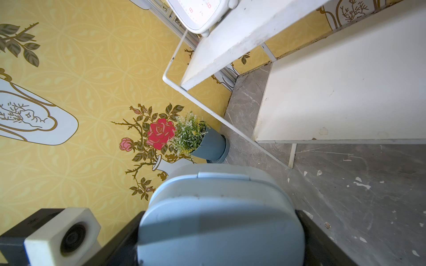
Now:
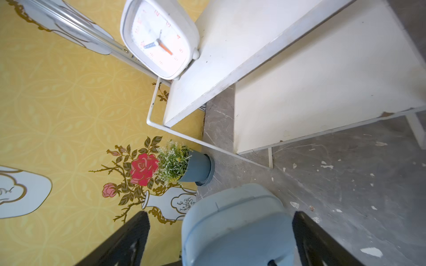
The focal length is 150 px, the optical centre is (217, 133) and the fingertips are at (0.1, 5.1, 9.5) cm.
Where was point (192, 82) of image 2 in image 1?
[222, 36]
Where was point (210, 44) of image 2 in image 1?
out of view
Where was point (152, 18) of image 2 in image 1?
out of view
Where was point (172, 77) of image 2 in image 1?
[200, 31]
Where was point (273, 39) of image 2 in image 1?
out of view
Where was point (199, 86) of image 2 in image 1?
[229, 39]
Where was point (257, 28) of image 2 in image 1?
out of view
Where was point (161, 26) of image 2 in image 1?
out of view
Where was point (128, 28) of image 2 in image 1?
out of view
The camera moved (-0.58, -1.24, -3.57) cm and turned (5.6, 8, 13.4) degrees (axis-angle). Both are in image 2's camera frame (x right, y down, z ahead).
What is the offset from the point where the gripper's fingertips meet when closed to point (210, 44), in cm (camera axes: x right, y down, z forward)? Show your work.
Same point in image 1: out of view, so can't triangulate
Depth ~ 20.3 cm
Right of the camera ~ -1.0 cm
Down from the camera ~ -11.4 cm
Offset = (right, down, depth) - fingertips = (-1.0, -11.4, 20.3) - (0.1, 5.1, 9.5) = (-1.1, -16.5, 10.8) cm
Is that point where the fingertips would close? no
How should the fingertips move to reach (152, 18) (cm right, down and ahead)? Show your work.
Same point in image 1: out of view, so can't triangulate
Depth ~ 18.5 cm
Right of the camera ~ -8.1 cm
Down from the camera ~ -13.4 cm
Offset = (right, down, depth) - fingertips = (-8.1, -13.4, 18.5) - (0.1, 5.1, 9.5) = (-8.2, -18.5, 9.0) cm
Is that point where the fingertips would close? no
